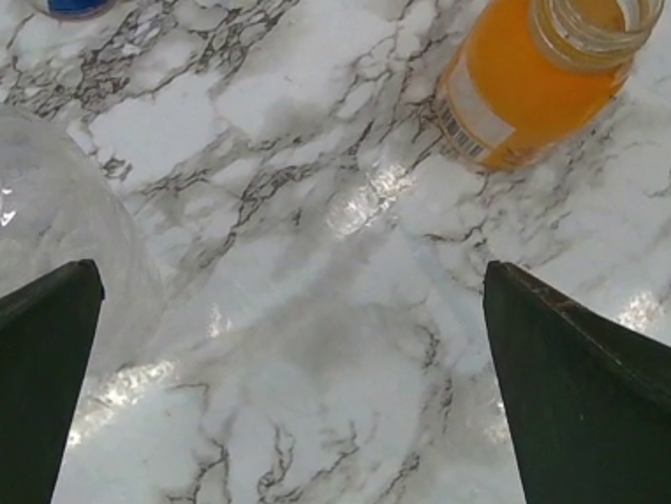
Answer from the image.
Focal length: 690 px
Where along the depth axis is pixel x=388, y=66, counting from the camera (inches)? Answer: Around 13.0 in.
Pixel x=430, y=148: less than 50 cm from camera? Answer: Yes
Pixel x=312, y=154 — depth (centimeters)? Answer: About 32.0 cm from the camera.
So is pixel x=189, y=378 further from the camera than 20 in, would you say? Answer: No
